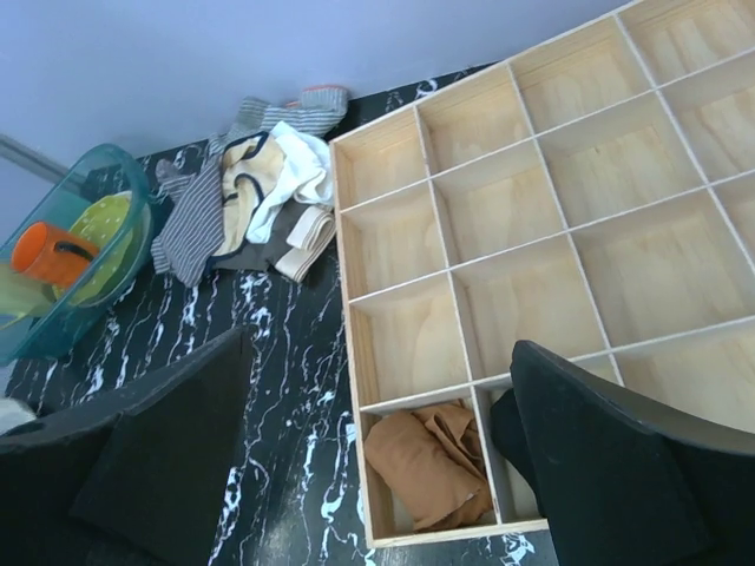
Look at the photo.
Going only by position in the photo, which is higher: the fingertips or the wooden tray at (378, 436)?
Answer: the fingertips
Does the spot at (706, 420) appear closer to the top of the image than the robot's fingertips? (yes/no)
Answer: no
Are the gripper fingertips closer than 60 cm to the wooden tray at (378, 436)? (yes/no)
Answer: yes
